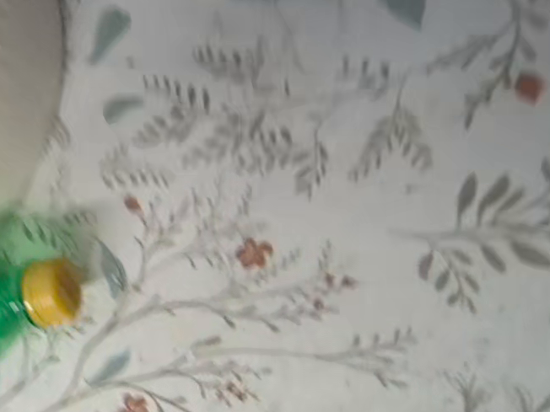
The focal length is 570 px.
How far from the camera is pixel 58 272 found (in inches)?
9.60

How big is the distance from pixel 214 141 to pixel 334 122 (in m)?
0.050

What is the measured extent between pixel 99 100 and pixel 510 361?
0.667ft

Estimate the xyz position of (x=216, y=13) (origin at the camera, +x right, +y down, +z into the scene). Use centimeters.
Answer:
(-3.0, -8.5, 29.2)

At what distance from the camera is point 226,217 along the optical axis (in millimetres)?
274

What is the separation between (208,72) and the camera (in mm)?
288

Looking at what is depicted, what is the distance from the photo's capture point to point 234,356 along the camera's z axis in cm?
26.3

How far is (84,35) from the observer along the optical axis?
0.305 meters

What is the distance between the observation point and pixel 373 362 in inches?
10.01

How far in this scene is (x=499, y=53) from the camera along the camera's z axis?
26.7cm

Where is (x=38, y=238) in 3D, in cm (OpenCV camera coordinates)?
(-12.3, 1.4, 29.1)

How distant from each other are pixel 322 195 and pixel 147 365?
10.5 centimetres

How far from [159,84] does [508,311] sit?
0.167m

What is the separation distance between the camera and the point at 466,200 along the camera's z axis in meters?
0.259

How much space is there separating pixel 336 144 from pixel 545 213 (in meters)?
0.073

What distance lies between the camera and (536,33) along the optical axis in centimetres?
26.6

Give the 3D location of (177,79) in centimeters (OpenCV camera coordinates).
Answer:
(-4.7, -5.8, 29.0)
